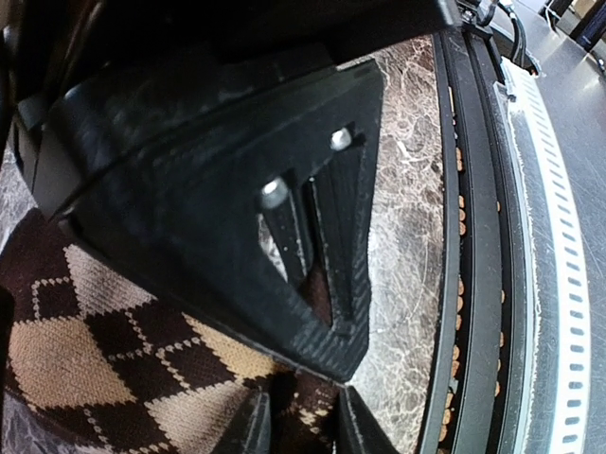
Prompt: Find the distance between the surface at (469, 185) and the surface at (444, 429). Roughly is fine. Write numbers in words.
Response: One hundred thirty-three millimetres.

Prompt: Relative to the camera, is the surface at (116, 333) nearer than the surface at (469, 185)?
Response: Yes.

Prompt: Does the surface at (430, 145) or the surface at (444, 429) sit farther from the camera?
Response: The surface at (430, 145).

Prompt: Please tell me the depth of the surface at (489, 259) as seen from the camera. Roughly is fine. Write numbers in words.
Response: One hundred fifty-two millimetres.

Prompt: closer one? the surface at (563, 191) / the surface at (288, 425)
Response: The surface at (288, 425).

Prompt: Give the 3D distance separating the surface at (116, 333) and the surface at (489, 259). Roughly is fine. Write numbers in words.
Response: One hundred seventy-four millimetres.

